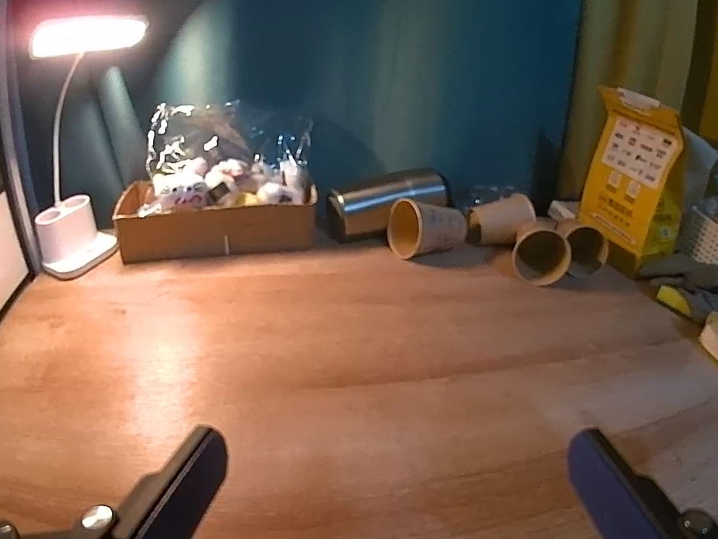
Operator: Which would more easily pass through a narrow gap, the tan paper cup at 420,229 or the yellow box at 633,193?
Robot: the tan paper cup
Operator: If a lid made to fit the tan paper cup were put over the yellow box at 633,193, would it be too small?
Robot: yes
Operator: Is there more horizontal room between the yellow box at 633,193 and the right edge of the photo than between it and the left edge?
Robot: no
